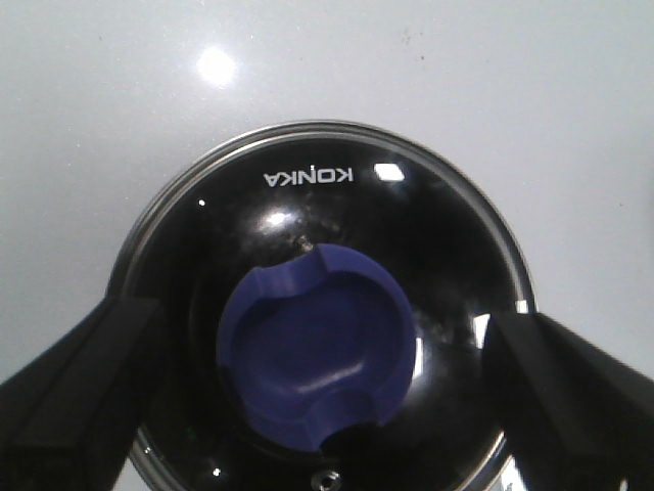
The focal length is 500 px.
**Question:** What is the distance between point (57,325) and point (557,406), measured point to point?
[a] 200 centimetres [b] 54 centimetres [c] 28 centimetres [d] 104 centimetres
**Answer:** [c] 28 centimetres

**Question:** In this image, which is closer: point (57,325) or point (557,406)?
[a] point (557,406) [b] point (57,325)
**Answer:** [a] point (557,406)

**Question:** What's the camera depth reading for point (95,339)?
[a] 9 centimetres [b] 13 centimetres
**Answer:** [a] 9 centimetres

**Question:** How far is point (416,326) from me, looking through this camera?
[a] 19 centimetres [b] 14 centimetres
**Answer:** [a] 19 centimetres

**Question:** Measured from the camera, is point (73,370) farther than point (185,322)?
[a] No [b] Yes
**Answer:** [a] No

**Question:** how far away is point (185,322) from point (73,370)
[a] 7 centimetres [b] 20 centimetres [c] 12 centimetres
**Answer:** [c] 12 centimetres

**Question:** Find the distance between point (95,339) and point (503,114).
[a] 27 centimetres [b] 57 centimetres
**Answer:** [a] 27 centimetres

